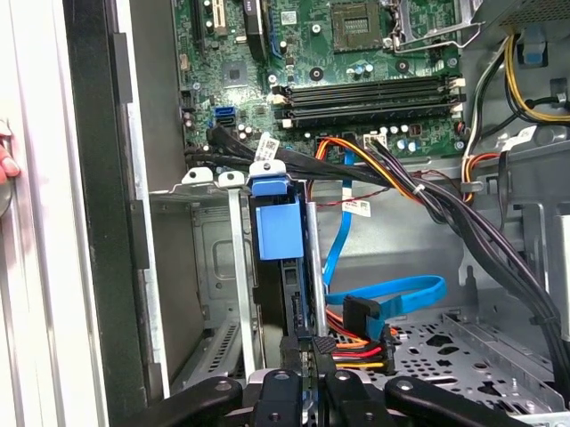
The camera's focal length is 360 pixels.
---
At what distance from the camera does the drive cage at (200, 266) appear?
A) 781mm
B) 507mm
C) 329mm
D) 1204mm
C

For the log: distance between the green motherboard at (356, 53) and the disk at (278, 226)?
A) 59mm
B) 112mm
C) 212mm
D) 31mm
C

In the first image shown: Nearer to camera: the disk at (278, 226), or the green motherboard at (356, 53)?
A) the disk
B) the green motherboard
A

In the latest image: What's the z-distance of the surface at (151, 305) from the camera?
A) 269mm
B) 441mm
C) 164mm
C

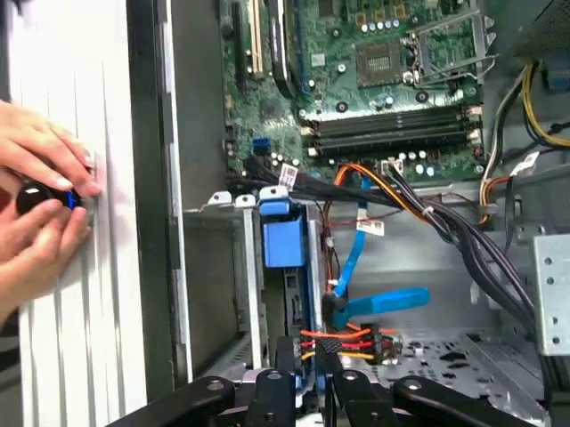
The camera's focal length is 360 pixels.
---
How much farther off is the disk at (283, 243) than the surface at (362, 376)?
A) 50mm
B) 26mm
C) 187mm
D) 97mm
D

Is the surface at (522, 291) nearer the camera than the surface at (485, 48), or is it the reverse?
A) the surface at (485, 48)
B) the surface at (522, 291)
B

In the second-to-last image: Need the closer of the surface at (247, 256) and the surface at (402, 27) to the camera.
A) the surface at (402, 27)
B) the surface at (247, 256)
B

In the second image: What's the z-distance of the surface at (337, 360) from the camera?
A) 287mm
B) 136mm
B

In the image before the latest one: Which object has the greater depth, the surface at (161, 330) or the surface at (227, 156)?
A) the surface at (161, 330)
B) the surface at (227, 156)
B

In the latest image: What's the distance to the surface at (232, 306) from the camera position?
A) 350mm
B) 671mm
A

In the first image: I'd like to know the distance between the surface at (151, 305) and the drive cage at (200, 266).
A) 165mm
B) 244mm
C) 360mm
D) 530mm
A

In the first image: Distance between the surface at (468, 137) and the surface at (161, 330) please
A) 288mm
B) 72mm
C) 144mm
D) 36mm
A

